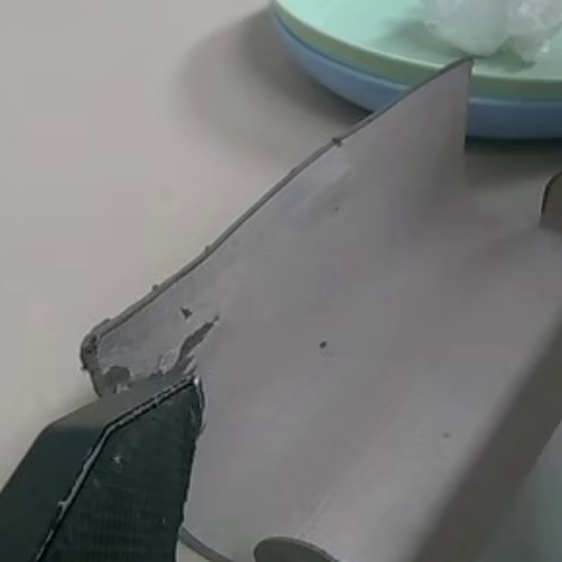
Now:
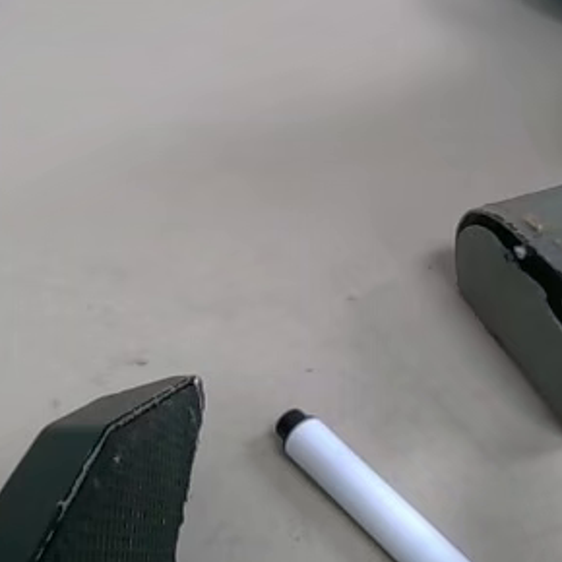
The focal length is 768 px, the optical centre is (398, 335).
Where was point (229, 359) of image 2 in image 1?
out of view
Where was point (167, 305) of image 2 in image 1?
out of view
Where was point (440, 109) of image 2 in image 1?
hidden
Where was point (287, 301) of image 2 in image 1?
out of view
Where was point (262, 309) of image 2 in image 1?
out of view
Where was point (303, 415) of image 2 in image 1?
out of view
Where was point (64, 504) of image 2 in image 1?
on the gripper
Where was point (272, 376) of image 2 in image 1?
out of view
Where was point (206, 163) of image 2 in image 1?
out of view
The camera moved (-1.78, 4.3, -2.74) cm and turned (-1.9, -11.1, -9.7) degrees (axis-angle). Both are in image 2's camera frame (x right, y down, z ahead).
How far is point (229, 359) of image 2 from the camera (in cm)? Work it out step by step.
Match in image 1: out of view, so can't triangulate
Estimated depth ≈ 18.0 cm
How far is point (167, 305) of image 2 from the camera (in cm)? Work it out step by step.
Match in image 1: out of view, so can't triangulate
Estimated depth ≈ 19.3 cm
